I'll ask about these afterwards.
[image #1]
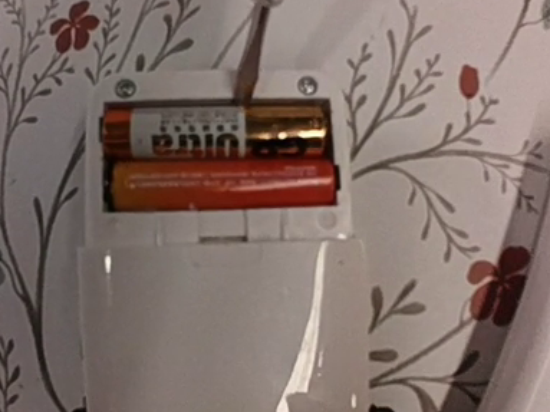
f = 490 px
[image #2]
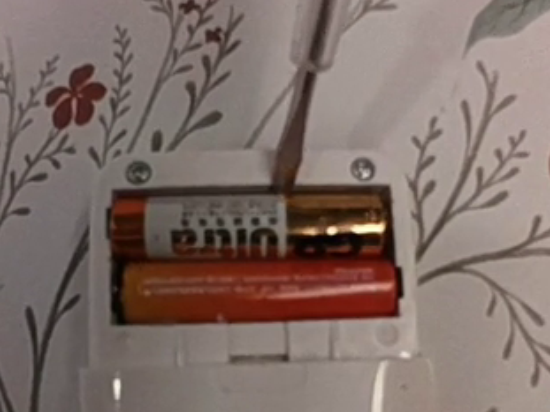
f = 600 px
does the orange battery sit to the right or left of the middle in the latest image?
Left.
